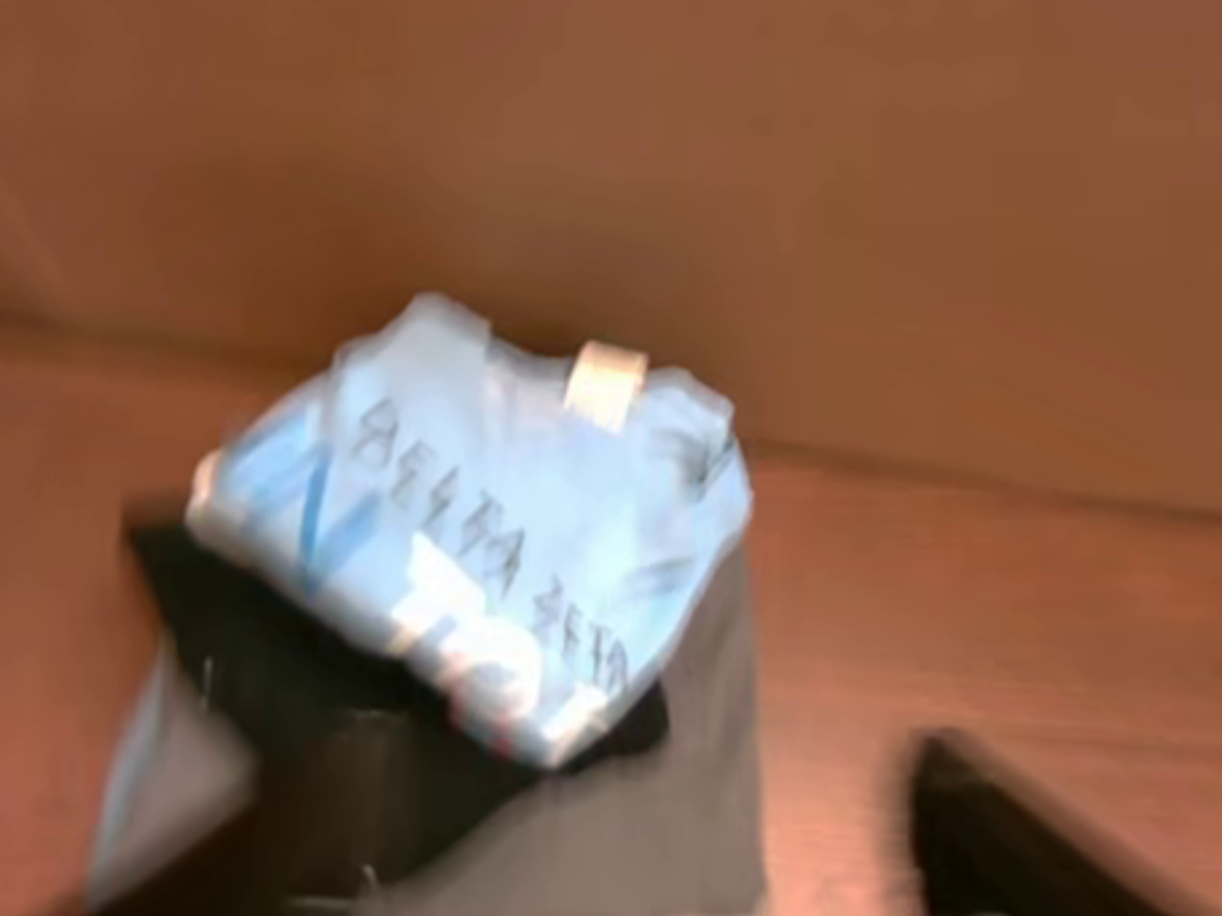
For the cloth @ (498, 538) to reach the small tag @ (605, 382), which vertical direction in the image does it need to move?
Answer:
up
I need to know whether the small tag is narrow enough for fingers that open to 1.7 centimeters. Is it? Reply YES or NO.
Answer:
NO.
